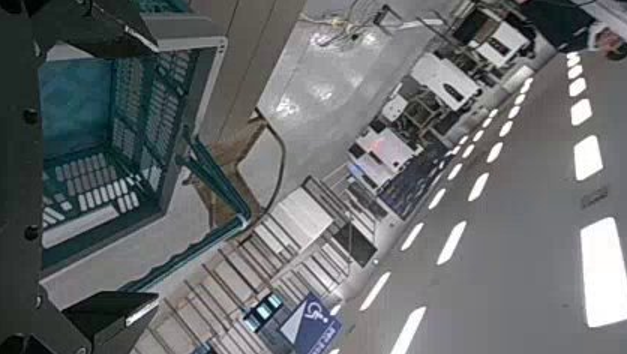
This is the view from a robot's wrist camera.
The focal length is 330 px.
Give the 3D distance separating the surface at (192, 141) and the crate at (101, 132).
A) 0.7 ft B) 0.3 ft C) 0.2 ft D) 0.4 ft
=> A) 0.7 ft
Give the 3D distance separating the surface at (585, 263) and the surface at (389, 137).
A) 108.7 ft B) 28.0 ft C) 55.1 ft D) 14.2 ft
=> D) 14.2 ft
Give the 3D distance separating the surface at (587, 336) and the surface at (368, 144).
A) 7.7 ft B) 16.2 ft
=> B) 16.2 ft
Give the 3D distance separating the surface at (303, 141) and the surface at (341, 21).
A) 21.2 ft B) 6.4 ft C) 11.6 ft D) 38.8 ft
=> B) 6.4 ft
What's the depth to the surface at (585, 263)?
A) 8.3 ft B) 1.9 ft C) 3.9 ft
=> A) 8.3 ft
